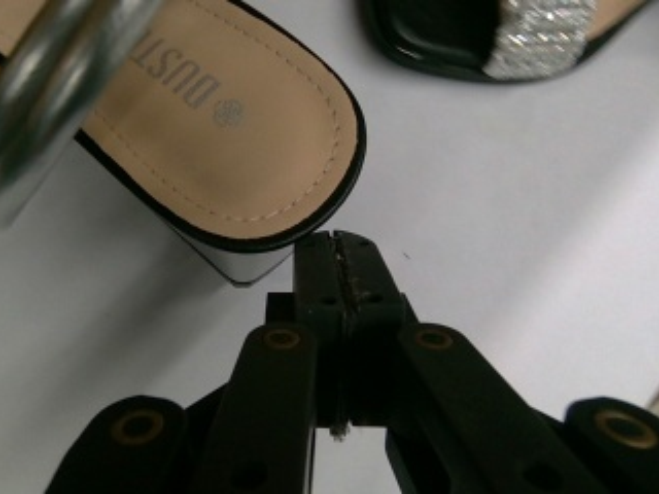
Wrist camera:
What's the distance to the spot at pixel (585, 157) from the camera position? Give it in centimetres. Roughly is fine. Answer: Maybe 20cm.
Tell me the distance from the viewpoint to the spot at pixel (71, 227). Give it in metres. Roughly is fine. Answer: Looks like 0.15m.
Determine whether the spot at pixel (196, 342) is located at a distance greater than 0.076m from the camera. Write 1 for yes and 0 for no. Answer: 1
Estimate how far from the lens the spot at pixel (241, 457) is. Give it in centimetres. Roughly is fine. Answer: I'd estimate 5cm.
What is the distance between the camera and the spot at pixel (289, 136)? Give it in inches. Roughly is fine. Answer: Somewhere near 4in.
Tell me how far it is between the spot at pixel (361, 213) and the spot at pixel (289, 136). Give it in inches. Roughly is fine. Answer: About 3in apart.
